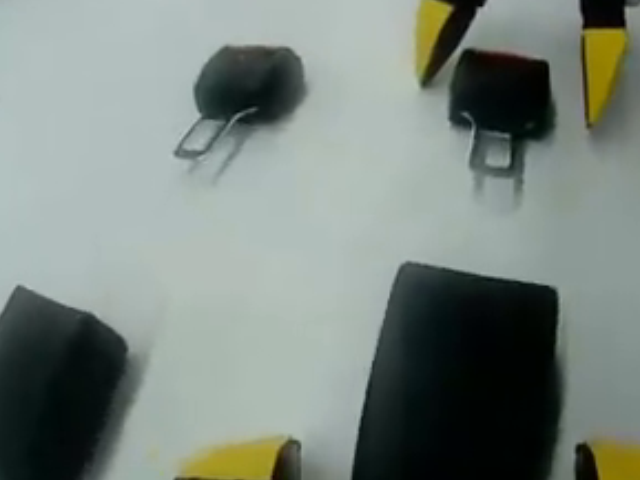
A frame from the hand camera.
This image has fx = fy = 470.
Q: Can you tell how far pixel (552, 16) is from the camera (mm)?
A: 305
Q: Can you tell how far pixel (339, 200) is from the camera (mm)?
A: 199
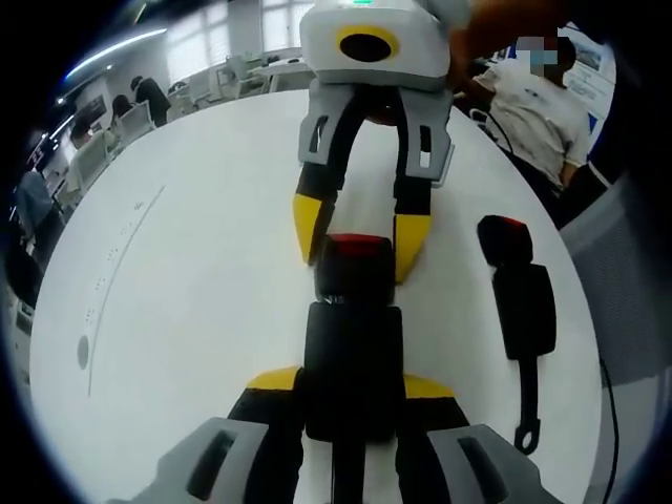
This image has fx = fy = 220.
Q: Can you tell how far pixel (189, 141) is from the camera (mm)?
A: 303
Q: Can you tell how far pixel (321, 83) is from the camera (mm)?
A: 111
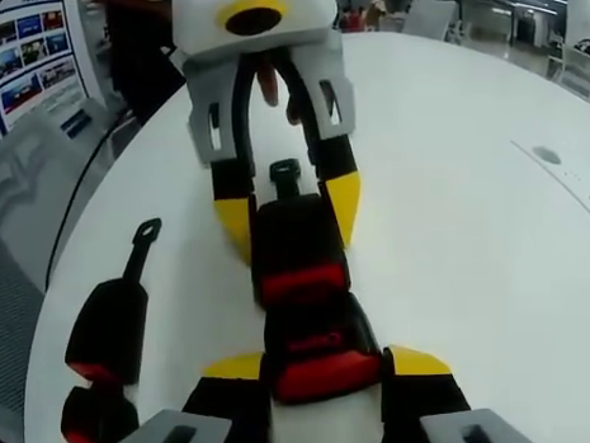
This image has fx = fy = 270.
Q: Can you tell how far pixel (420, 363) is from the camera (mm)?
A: 81
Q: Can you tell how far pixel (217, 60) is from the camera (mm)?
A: 124
